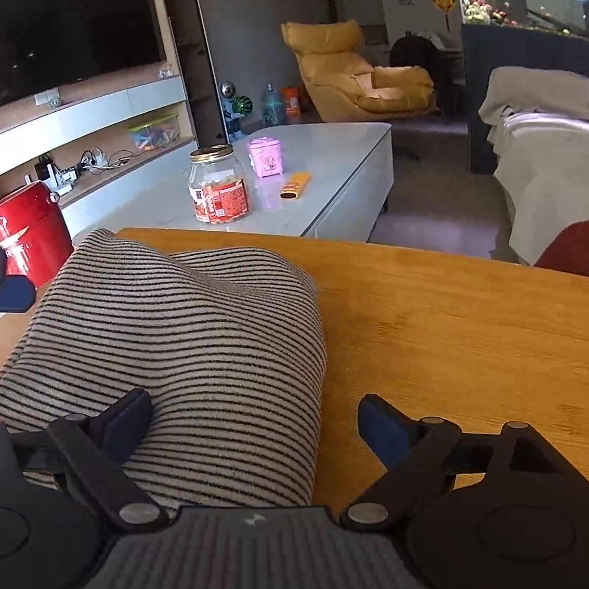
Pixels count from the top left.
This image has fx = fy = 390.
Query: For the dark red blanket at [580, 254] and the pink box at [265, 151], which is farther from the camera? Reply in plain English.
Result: Looks like the pink box.
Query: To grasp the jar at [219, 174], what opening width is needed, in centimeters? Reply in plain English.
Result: About 10.9 cm, judging by the image.
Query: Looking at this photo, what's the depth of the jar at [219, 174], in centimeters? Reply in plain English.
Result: I'd estimate 69.2 cm.
